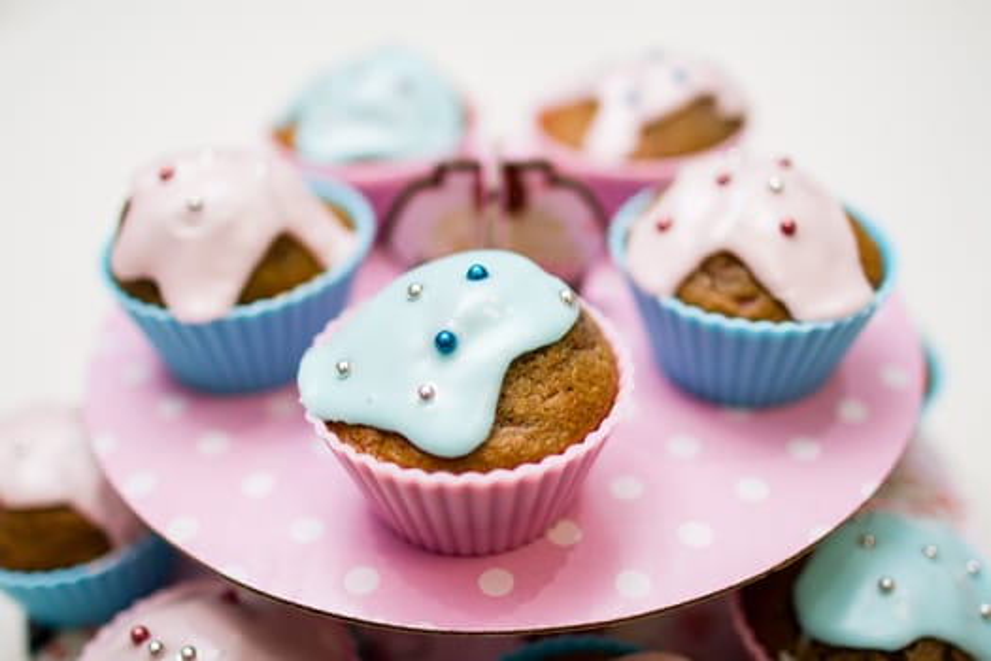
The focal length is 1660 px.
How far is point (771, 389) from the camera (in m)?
0.410
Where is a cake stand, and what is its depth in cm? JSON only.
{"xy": [567, 578], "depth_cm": 36.6}
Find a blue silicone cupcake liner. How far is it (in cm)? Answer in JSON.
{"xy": [742, 342], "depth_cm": 39.6}
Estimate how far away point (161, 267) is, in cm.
40.7
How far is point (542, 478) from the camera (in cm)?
35.3
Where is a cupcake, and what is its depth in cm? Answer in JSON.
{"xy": [469, 399], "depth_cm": 35.0}
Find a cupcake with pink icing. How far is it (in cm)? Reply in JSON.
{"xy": [750, 276], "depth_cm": 39.6}
